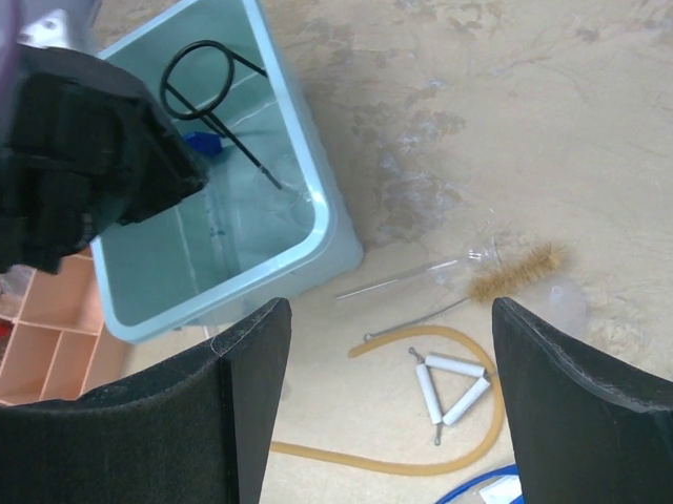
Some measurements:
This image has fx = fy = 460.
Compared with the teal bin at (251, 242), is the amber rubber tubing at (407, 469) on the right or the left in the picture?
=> Right.
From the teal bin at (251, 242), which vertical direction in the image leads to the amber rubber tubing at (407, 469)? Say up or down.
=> Down.
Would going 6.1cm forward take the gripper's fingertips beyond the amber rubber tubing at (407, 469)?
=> Yes.
